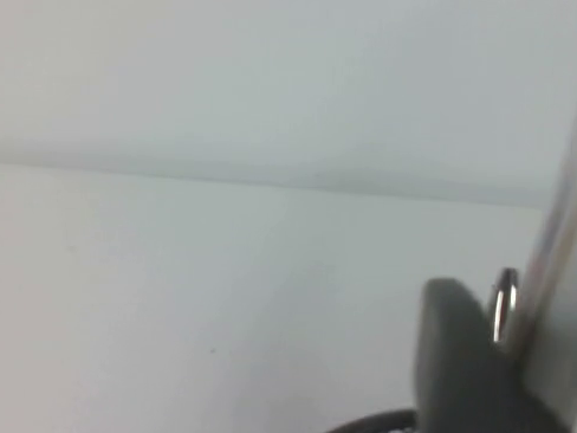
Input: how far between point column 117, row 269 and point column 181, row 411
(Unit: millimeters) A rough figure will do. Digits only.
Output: 142
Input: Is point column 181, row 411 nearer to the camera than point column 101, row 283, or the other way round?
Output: point column 181, row 411
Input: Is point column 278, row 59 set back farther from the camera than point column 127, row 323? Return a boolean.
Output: True
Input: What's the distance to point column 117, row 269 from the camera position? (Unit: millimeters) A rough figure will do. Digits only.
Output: 458
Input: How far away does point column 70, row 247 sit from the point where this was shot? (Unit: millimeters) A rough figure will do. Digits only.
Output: 490
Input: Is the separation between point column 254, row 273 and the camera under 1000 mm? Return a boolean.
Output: True
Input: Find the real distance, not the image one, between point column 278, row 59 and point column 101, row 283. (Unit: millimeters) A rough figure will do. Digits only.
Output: 184
